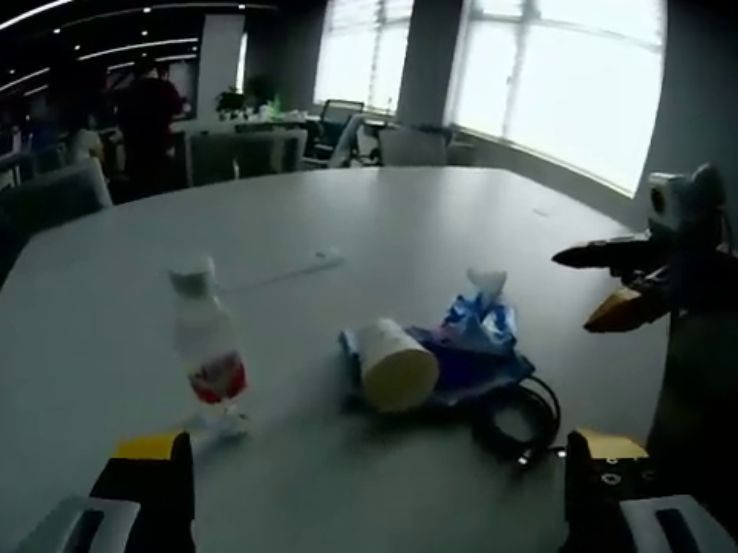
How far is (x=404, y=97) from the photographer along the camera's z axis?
304.3 cm

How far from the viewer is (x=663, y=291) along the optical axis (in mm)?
193

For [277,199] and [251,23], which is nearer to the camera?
[277,199]

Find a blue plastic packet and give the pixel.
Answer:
[475,334]

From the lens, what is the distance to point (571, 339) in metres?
0.384

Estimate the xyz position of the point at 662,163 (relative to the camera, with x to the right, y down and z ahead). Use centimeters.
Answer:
(185.3, -75.1, 134.1)

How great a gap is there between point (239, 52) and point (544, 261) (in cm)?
561.2

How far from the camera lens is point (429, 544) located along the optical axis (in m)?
0.181

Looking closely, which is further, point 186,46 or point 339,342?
point 186,46

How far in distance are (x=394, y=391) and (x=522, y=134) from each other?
2.681 meters

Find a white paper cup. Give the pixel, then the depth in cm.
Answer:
(397,366), 27.1 cm

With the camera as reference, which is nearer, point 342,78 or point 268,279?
point 268,279

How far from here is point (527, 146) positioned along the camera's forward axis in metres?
2.282

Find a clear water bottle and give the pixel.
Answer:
[208,350]

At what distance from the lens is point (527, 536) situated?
176mm

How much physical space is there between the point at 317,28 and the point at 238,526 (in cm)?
530.1

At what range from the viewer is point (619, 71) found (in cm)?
138.6

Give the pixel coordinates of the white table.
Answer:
(104,293)

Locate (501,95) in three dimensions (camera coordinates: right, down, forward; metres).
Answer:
(1.103, -1.574, 2.318)

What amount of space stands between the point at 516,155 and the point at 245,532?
9.070ft

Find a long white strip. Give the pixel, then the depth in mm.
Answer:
(322, 261), 509 mm

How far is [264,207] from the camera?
68.4cm

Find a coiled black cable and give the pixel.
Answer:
(516, 418)
